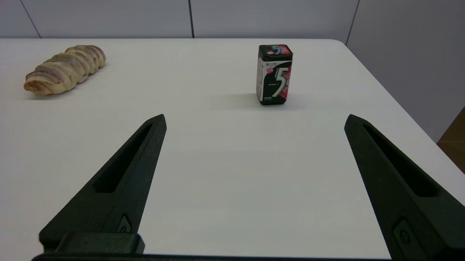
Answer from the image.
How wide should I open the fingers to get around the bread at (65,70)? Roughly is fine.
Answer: 7 cm
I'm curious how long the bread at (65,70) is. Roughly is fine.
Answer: It's 15 cm long.
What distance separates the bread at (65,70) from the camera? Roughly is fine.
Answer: The depth is 39 cm.
